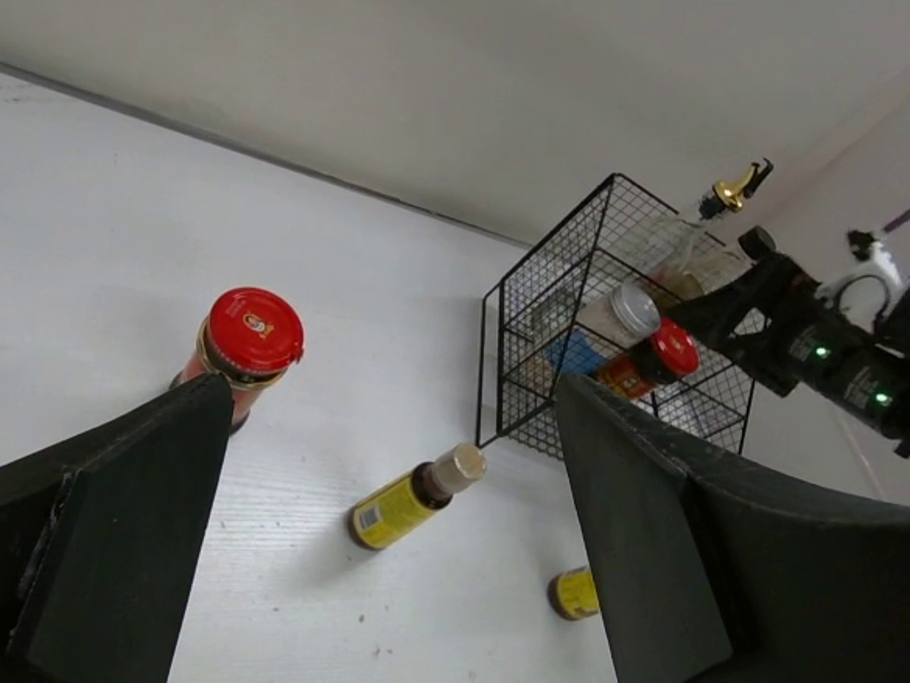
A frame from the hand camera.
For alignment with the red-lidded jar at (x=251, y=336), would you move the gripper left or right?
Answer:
Left.
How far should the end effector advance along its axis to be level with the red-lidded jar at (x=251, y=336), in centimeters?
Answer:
Approximately 16.0 cm.
